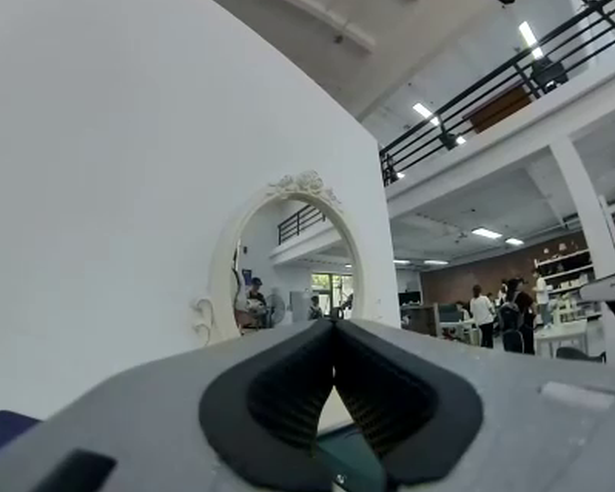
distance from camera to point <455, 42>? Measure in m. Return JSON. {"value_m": 2.59}
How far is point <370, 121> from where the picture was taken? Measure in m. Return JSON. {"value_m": 5.18}
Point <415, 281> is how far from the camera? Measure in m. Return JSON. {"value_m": 6.44}
